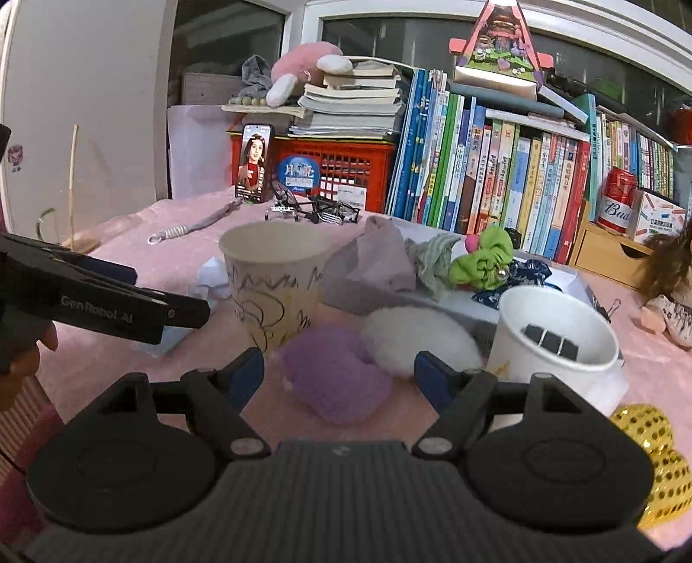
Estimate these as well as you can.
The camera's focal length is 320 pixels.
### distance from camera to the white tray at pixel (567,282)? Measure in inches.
Looks like 14.7 inches.

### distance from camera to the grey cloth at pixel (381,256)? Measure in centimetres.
31.3 centimetres.

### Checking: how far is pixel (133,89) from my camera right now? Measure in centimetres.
Approximately 40.7 centimetres.

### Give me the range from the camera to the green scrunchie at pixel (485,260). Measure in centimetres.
Maybe 30.0 centimetres.

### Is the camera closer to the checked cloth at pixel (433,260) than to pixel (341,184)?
yes

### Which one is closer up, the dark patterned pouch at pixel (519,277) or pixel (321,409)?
Pixel (321,409) is nearer the lens.

